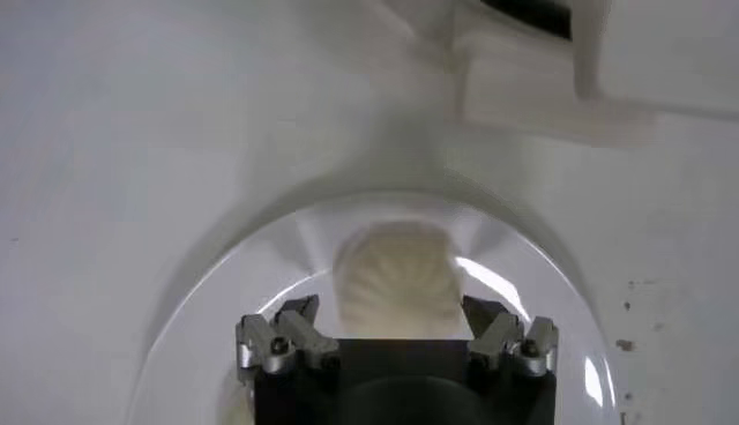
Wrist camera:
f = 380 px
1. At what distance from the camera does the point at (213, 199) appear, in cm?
24.2 centimetres
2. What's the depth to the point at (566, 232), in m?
0.270 metres
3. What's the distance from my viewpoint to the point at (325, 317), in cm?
24.1 centimetres
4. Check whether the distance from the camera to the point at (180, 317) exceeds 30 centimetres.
no
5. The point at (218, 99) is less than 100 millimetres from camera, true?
no
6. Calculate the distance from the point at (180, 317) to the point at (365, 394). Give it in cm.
13.7 centimetres
